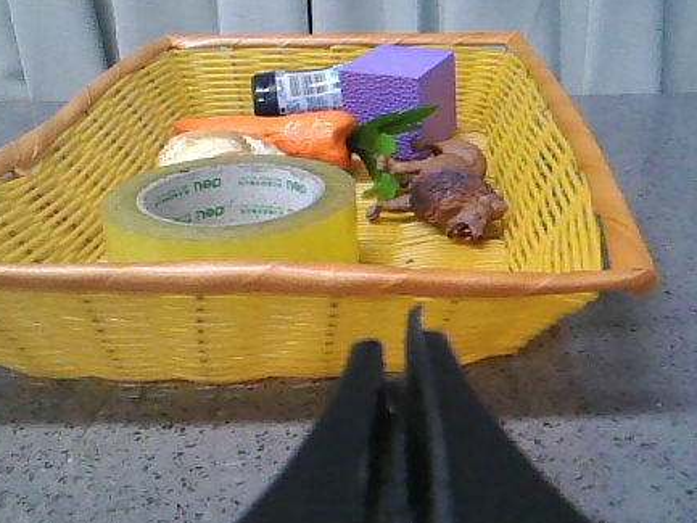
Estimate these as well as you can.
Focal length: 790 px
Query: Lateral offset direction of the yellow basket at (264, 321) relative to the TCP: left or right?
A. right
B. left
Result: B. left
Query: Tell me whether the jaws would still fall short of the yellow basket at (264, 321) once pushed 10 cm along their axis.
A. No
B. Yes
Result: B. Yes
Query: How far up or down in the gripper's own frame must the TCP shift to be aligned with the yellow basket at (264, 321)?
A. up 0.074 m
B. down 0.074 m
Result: B. down 0.074 m
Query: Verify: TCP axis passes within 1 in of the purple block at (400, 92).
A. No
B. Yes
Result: A. No
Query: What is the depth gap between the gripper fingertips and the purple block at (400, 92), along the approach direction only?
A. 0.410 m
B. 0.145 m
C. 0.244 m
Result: A. 0.410 m
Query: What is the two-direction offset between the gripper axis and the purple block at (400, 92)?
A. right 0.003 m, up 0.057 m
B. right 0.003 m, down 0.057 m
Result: B. right 0.003 m, down 0.057 m
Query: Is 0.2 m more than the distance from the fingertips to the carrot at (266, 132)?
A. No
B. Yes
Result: A. No
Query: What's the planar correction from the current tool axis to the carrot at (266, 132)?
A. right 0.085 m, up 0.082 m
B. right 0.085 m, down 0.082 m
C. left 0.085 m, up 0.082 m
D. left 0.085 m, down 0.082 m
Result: D. left 0.085 m, down 0.082 m
